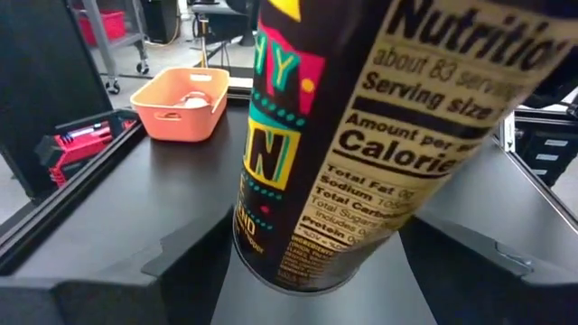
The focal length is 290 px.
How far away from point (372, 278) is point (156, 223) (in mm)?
287

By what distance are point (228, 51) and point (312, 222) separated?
12.620ft

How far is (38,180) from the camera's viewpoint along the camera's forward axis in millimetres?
1459

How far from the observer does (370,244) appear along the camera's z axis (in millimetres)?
77

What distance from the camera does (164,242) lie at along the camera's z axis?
0.240 ft

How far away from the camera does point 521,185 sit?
1.626 feet

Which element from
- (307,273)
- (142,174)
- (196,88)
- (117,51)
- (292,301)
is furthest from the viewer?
(117,51)

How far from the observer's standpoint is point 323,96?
2.03 inches

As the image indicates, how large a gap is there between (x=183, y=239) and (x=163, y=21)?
3.901 meters

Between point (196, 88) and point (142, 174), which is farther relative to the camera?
point (196, 88)

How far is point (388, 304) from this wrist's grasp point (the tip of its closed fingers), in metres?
0.262

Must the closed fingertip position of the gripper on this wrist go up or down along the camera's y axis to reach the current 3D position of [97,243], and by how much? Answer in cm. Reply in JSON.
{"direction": "down", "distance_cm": 7.9}

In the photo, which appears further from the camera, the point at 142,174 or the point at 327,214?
the point at 142,174

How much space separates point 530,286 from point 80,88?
6.283 ft

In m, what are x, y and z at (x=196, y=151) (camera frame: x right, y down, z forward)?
(-0.174, -0.025, 0.535)

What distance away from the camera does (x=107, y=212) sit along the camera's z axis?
1.331 ft

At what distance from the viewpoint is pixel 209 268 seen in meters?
0.081

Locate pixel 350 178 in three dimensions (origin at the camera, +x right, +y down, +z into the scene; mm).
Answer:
(12, 3, 61)

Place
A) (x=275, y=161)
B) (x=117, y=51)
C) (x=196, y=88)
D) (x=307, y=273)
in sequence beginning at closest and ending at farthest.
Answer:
(x=275, y=161)
(x=307, y=273)
(x=196, y=88)
(x=117, y=51)

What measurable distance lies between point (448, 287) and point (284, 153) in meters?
0.059

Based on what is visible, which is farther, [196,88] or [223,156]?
[196,88]

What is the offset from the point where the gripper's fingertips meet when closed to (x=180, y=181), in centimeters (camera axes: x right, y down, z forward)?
(-18.7, 0.8, 35.4)

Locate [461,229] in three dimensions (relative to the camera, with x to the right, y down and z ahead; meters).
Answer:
(0.048, 0.018, 0.082)

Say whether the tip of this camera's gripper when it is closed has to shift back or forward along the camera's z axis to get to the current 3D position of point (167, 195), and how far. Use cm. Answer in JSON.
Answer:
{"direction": "forward", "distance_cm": 32.8}

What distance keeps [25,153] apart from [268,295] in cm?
164.4

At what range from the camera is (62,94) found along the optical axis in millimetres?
1447

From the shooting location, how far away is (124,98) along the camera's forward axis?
2.547 metres
